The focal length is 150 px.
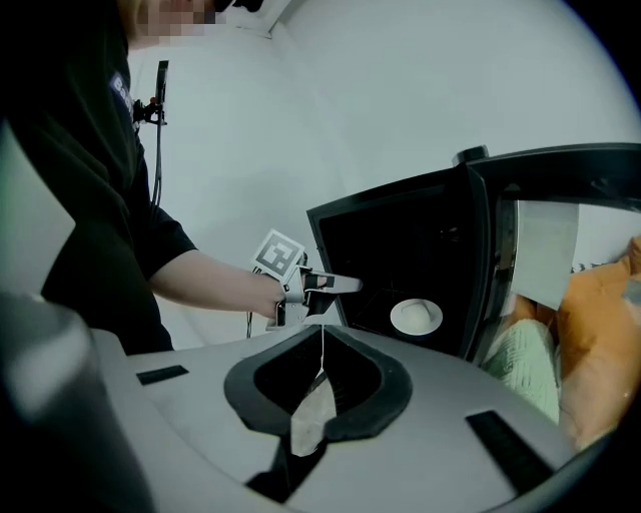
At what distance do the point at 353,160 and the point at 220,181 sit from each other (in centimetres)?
64.7

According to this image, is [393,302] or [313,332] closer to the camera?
[313,332]

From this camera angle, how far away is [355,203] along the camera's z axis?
0.895 ft

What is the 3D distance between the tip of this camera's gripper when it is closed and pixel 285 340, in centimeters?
2.9

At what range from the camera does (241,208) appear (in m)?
0.597

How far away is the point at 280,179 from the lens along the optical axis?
686 millimetres

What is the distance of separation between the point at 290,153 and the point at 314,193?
0.251 m

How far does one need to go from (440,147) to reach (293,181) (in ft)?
2.220

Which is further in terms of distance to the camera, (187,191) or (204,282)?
(187,191)

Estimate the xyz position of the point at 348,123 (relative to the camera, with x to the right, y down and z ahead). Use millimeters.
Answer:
(136, -672, 641)

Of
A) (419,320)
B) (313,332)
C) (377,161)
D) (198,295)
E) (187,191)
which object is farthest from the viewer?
(377,161)

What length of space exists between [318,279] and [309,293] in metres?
0.038

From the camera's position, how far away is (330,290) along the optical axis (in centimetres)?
24.7

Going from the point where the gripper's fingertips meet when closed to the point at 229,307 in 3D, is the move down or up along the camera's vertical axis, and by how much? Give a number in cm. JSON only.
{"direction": "down", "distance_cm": 4.1}

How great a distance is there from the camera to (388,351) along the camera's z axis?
0.218 ft

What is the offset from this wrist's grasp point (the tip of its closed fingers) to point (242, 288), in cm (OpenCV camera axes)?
(-12.3, 0.5, 12.2)

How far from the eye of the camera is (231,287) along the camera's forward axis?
0.223 metres

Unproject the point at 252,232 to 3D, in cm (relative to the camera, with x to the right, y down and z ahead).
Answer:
(-30.5, -8.8, 63.0)

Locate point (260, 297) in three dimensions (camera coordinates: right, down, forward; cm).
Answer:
(-10.0, 7.3, 23.3)

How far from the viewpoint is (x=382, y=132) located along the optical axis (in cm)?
55.9

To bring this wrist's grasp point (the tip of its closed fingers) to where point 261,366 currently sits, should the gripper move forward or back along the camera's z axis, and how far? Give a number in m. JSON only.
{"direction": "back", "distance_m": 0.052}

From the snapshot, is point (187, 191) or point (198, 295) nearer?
point (198, 295)

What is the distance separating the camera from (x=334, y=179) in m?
0.824

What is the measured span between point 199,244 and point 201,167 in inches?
12.98

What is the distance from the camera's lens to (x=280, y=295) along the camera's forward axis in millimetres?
233

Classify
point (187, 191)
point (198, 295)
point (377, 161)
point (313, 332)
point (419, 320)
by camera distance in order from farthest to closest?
point (377, 161) → point (187, 191) → point (419, 320) → point (198, 295) → point (313, 332)

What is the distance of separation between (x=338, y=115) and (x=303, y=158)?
0.310 metres
